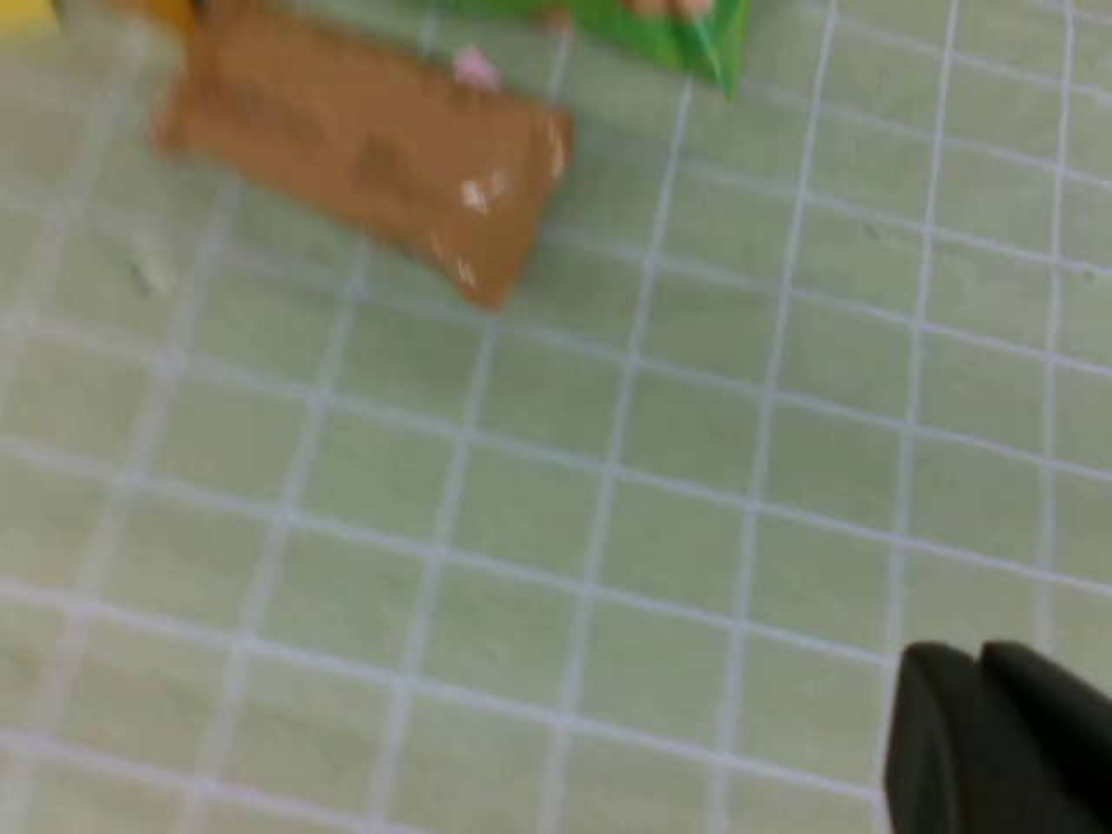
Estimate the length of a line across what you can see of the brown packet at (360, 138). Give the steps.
Actual span ~ 5.4 cm
Edge pixels: (326, 211), (403, 50)
Apparent span = sqrt((403 - 326)**2 + (211 - 50)**2) = 178 px
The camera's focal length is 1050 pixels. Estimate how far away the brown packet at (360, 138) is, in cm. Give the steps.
Depth = focal length * actual span / apparent span = 1050 * 5.4 / 178 = 31.9 cm
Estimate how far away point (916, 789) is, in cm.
10.8
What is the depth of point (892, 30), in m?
0.418
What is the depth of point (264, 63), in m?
0.335
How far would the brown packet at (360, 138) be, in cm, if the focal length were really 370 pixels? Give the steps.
Depth = focal length * actual span / apparent span = 370 * 5.4 / 178 = 11.2 cm
